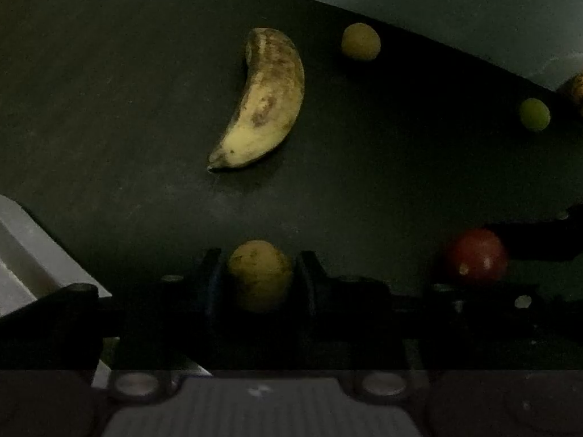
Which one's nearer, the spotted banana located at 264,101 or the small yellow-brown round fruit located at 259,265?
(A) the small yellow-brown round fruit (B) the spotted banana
(A)
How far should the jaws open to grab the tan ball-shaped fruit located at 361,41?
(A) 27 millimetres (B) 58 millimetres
(A)
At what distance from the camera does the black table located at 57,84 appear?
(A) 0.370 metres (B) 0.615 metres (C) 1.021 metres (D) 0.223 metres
(D)
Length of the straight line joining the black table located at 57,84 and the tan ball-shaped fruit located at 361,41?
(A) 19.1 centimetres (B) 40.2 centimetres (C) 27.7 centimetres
(A)
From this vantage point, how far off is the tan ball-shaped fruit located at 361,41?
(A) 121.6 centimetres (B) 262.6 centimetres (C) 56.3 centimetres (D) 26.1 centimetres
(D)
